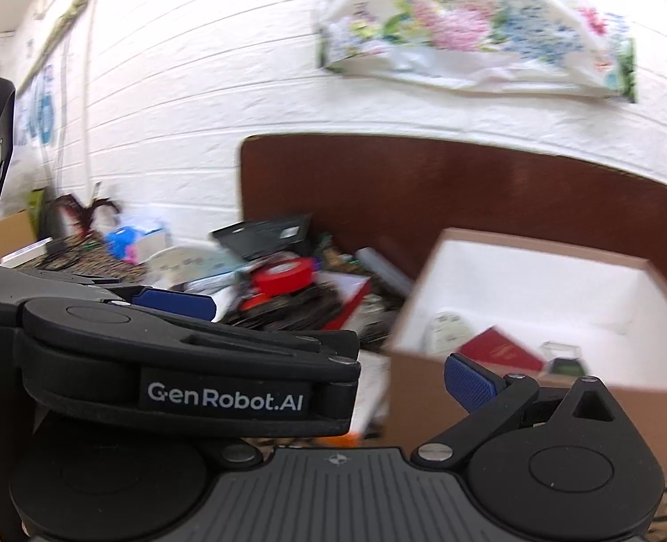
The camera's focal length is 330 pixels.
So which is further, the patterned oval insole at [447, 332] or the small dark digital scale at [568, 366]?
(A) the small dark digital scale
(B) the patterned oval insole
B
What distance separates the red booklet at [501, 350] from the camera?
(A) 304 mm
(B) 142 mm
A
Who is nearer to the camera, the surface at [436, 23] or the surface at [81, 251]?
(A) the surface at [81, 251]
(B) the surface at [436, 23]
B
